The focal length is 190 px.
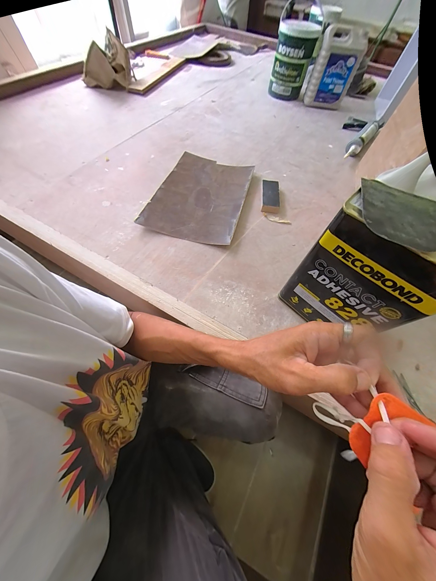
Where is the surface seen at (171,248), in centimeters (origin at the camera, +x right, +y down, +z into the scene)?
(-11.8, -10.8, 49.5)

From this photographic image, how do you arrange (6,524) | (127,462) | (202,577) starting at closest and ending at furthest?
(6,524) < (202,577) < (127,462)

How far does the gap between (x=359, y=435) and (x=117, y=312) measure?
0.999 feet

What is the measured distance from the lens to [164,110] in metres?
0.910

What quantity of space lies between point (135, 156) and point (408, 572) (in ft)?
3.094

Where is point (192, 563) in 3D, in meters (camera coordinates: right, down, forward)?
(-0.030, 0.319, 0.227)

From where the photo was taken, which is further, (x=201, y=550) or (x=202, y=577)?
(x=201, y=550)

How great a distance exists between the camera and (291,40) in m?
0.926

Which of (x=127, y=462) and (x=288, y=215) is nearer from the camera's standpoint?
(x=127, y=462)

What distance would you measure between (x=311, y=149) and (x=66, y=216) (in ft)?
3.036

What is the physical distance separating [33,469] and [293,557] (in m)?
0.712

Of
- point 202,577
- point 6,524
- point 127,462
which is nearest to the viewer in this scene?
point 6,524

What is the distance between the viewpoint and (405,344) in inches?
16.26

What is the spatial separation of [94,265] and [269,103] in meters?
1.277

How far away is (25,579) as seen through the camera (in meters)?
0.129

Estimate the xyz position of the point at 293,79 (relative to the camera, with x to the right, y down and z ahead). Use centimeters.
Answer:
(40.2, -111.8, 103.0)

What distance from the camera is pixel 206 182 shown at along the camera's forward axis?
2.060 feet

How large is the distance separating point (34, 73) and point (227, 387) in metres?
1.595

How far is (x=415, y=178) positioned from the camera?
12.90 inches

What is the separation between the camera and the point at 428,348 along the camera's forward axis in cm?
41.2

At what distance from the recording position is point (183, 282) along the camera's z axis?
0.449 m

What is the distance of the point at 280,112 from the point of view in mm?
1003

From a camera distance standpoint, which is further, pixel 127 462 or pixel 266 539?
pixel 266 539
